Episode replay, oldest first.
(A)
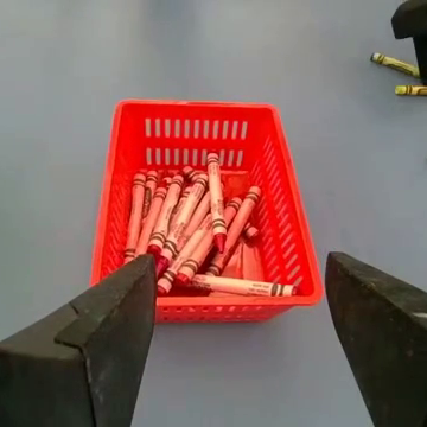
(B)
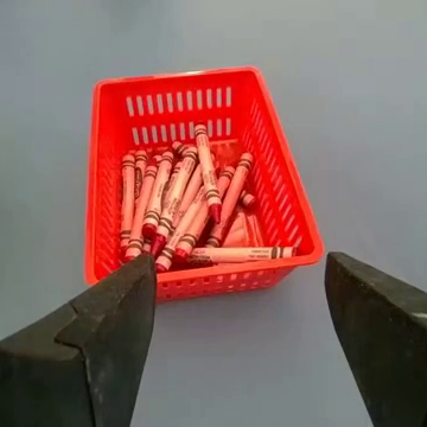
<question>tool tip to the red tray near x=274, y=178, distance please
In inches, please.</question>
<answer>5.2</answer>
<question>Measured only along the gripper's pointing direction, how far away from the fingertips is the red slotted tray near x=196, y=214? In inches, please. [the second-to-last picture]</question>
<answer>5.6</answer>
